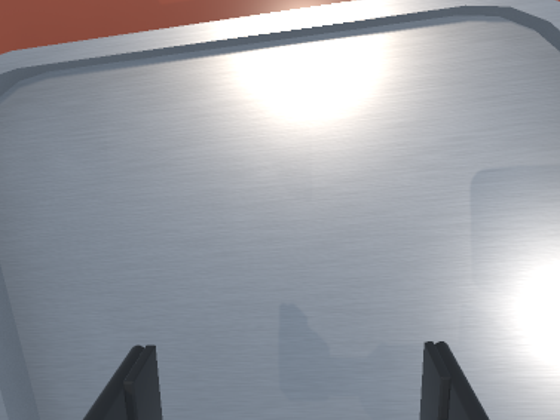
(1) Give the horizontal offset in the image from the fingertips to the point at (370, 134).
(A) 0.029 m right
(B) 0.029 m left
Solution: A
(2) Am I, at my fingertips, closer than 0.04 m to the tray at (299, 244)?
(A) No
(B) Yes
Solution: A
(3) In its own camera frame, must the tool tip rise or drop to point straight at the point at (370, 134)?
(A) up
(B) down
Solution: A
